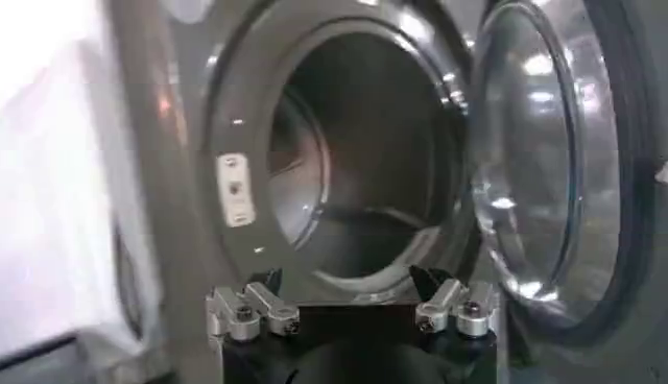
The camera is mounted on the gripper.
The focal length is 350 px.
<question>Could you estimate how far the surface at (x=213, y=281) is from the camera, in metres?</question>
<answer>0.371 m.</answer>
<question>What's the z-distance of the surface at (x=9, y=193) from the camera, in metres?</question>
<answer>0.713 m.</answer>
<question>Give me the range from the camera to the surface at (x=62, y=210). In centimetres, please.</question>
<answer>77.0 cm.</answer>
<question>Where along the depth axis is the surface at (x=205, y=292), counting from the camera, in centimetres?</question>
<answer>36.8 cm.</answer>
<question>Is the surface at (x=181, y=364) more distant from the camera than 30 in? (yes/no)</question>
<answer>No.</answer>
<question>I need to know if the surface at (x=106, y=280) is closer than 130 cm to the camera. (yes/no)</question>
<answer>Yes.</answer>
